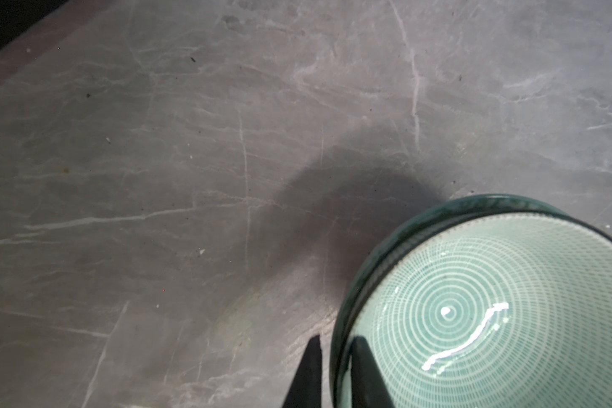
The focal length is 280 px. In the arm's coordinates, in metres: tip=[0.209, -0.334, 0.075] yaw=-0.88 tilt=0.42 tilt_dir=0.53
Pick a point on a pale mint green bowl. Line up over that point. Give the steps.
Pale mint green bowl: pixel (511, 328)
Where the gripper would land: (325, 282)
Gap right in the image ≈ 0.081 m
Gap up in the image ≈ -0.007 m
Image right, in the arm's axes = (cos(yaw), sin(yaw)) = (cos(-0.88), sin(-0.88)) = (0.637, -0.771)
Image up, in the arm's axes = (-sin(yaw), cos(yaw)) = (0.771, 0.637)
Move = gap right × image right + gap up × image up = 0.081 × (0.637, -0.771) + (-0.007) × (0.771, 0.637) = (0.046, -0.067) m
New position = tip + move = (0.209, -0.334) + (0.046, -0.067) = (0.255, -0.401) m
Distance to move = √(0.046² + (-0.067)²) = 0.081 m
Lined up before the move (within 0.02 m)? 0.081 ≥ 0.02, so no
